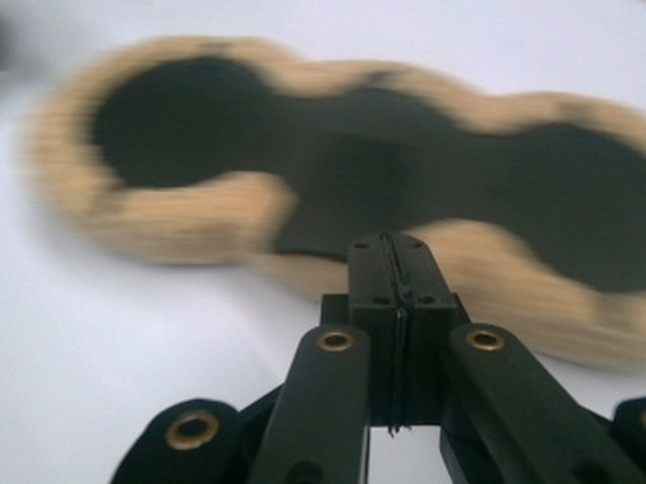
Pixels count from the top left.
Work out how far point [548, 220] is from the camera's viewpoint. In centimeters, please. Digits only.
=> 16.4
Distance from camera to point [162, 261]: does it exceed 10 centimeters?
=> yes
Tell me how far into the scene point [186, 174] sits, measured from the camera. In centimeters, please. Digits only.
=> 18.1
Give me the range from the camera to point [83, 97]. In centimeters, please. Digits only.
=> 20.9
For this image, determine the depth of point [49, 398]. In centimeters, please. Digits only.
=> 15.1
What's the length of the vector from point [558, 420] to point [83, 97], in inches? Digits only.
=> 9.0
